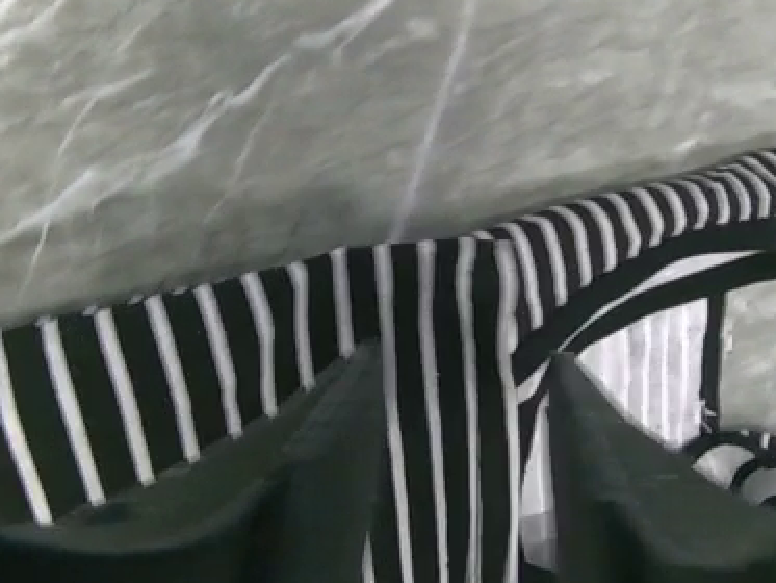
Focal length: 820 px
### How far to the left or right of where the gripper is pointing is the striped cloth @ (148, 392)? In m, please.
Left 0.071 m.

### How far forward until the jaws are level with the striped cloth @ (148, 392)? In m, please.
Approx. 0.011 m.

